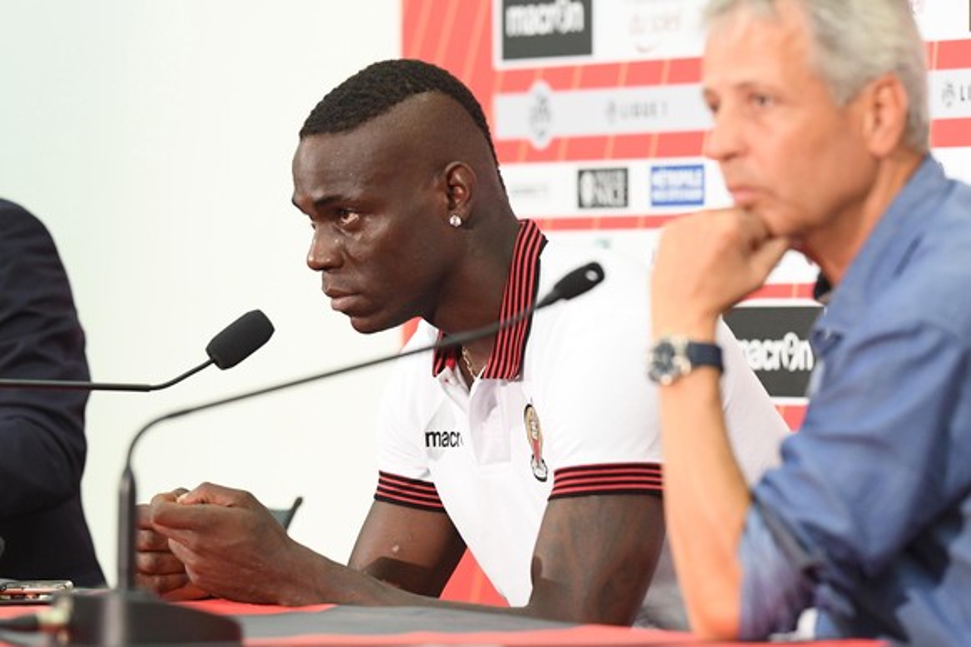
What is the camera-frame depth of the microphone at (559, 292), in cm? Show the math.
Edges: (145, 430), (603, 268)
Physical size across the view ≈ 39.1 cm
Size in pixels = sqrt((603 - 145)^2 + (430 - 268)^2) = 486 px
Focal length ≈ 5540 px
Depth = focal length * physical size / size in pixels = 5540 * 39.1 / 486 = 445.7 cm
